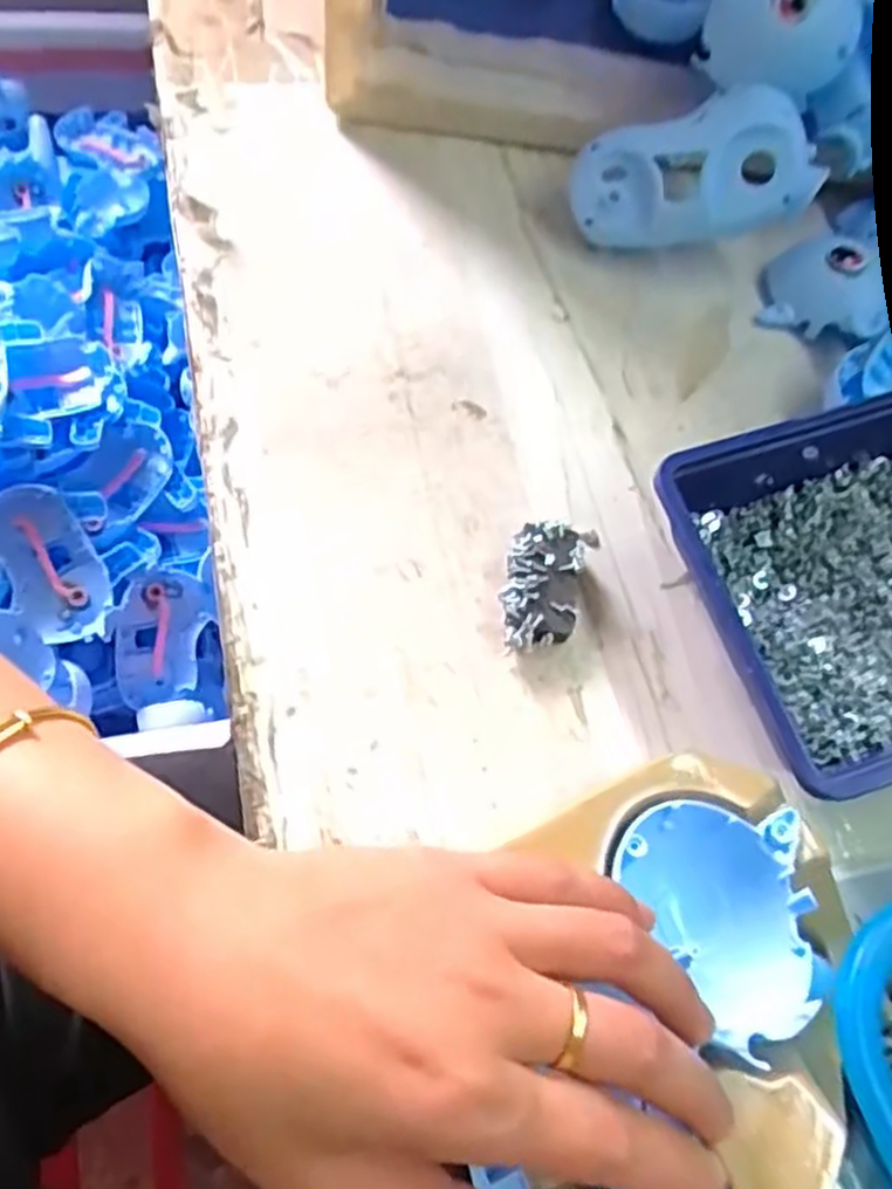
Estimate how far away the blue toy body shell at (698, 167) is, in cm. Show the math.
Edge pixels: (574, 220), (807, 134)
Physical size ≈ 12.5 cm
Size in the image = √((807 - 574)² + (220 - 134)²) = 248 px
Focal length ≈ 860 px
Distance = focal length × physical size / size in the image = 860 × 12.5 / 248 = 43.3 cm
